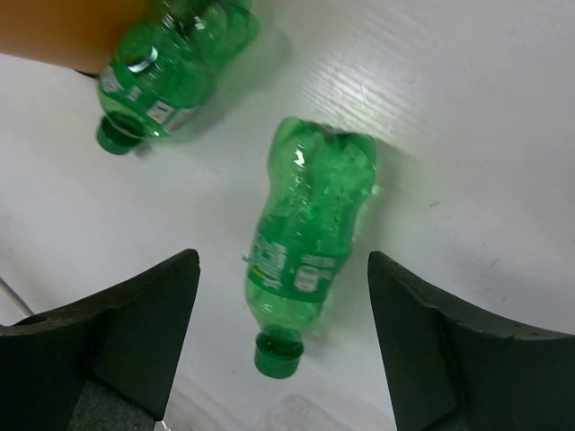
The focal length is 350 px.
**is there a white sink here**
no

